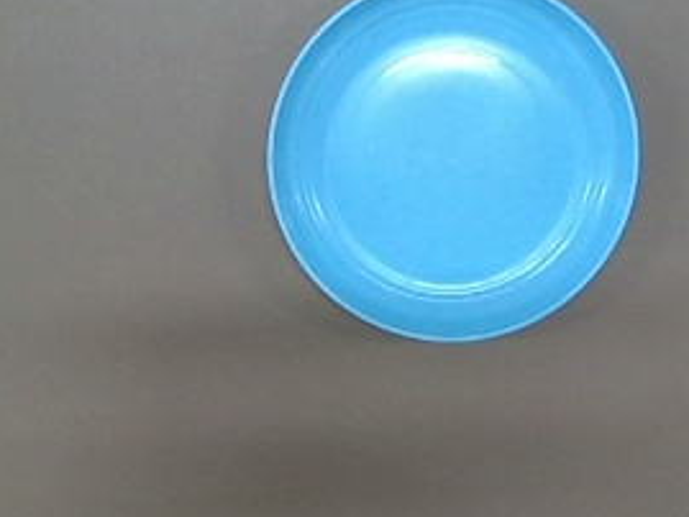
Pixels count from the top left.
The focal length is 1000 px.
Distance, the surface at x=147, y=339 to the surface at x=421, y=175?
a: 3 inches b: 7 inches
b
Guess how far the surface at x=610, y=162 is from the lens.
a: 21 inches b: 13 inches
a
Estimate the camera's range to the blue plate at x=454, y=152.
a: 67 inches b: 38 inches c: 21 inches d: 12 inches
c
How far does the camera sit from the surface at x=6, y=52?
a: 39 inches b: 22 inches c: 12 inches
b
Could you check if the surface at x=147, y=339 is closer to the camera than 40 inches?
a: Yes b: No
a
How long would a straight line from the surface at x=288, y=318 to the blue plate at x=454, y=152 be?
a: 2 inches b: 1 inch c: 5 inches d: 3 inches
c
